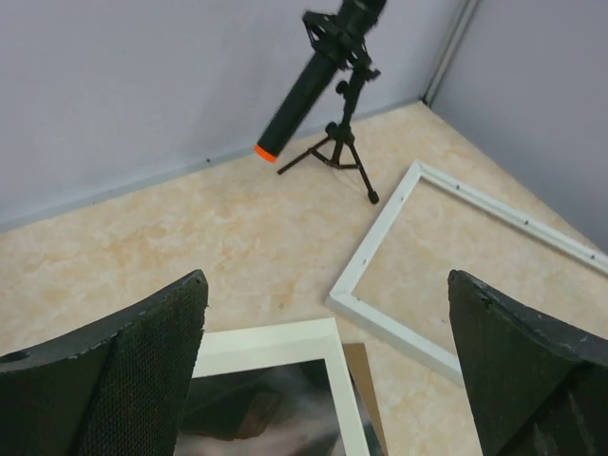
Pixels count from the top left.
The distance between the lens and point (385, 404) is 47 centimeters.
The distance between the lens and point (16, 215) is 55 centimeters.
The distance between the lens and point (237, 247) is 57 centimeters.
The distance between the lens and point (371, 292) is 56 centimeters.
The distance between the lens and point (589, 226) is 77 centimeters.
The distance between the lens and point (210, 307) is 51 centimeters.
